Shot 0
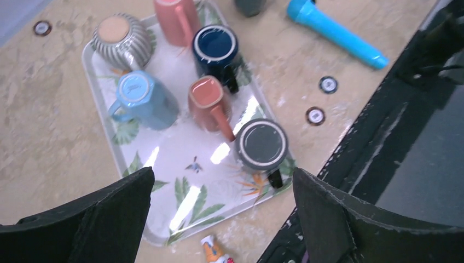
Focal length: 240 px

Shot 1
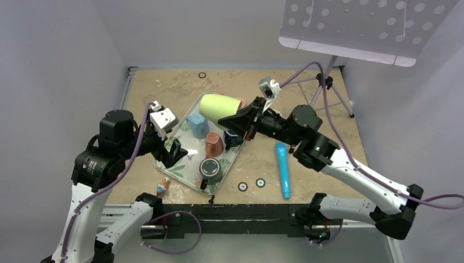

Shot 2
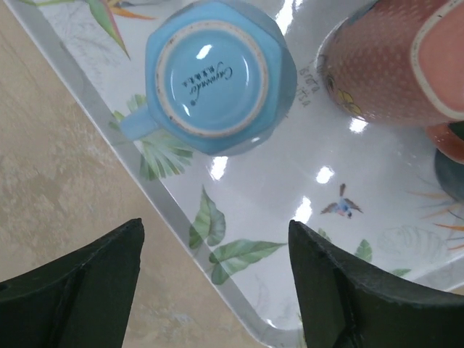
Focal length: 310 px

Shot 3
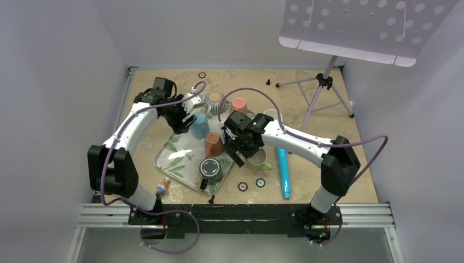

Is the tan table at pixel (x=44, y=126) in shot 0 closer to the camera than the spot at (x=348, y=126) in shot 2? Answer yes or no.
no
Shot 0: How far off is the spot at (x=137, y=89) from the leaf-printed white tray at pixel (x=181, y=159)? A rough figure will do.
15 centimeters
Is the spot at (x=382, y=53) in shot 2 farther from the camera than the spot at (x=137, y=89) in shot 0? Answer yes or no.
no
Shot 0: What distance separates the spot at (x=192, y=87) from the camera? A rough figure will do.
37 centimeters
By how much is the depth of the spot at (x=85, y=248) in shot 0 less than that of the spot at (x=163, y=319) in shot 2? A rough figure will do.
23 centimeters
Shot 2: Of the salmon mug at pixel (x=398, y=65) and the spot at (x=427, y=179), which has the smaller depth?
the salmon mug at pixel (x=398, y=65)
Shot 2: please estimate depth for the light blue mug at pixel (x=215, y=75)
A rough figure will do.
13 centimeters
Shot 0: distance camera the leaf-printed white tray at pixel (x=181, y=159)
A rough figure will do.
45 centimeters
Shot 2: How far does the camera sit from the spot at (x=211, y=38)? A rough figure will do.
12 centimeters
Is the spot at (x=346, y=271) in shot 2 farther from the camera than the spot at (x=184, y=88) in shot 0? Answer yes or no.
no
